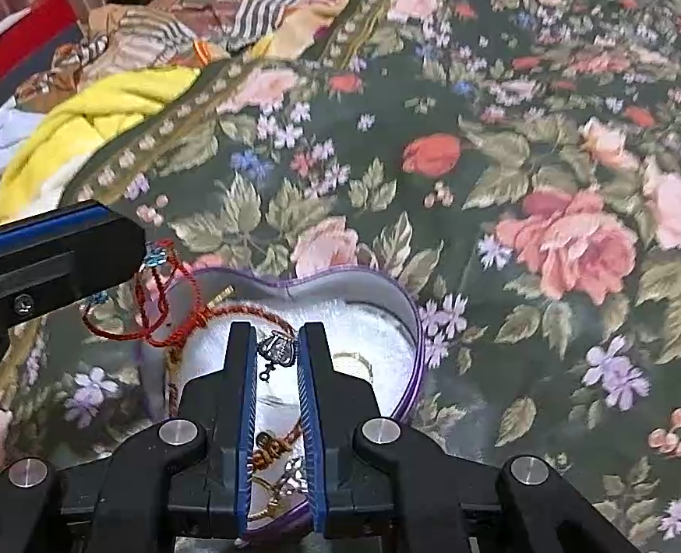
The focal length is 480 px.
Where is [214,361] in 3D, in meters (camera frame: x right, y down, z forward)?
(-0.045, 0.032, 0.171)

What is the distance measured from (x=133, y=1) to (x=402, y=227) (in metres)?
1.654

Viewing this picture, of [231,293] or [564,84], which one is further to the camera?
[564,84]

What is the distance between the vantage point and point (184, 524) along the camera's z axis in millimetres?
66

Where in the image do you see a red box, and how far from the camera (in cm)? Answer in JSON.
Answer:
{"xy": [22, 49], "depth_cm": 82.1}

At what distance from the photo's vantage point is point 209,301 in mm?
178

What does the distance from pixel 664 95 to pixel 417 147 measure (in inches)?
8.87

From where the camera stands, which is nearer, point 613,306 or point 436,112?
point 613,306

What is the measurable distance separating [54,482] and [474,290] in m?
0.159

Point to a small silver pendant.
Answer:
(277, 349)

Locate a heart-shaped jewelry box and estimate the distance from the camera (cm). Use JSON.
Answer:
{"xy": [393, 329], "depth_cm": 16.8}

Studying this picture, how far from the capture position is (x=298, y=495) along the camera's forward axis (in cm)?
13.5

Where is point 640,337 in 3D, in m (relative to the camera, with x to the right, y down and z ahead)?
(0.115, 0.026, 0.157)

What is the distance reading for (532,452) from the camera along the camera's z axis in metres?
0.160

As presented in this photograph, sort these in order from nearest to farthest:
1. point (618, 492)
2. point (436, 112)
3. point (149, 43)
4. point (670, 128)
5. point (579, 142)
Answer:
1. point (618, 492)
2. point (579, 142)
3. point (436, 112)
4. point (670, 128)
5. point (149, 43)

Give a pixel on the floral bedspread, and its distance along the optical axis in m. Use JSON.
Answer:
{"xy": [595, 111], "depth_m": 0.233}

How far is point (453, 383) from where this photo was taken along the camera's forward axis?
18.0 centimetres

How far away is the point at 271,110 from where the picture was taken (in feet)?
0.888

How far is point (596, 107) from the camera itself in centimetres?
24.1

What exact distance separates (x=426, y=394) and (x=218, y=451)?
0.391ft

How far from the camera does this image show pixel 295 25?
0.497 meters
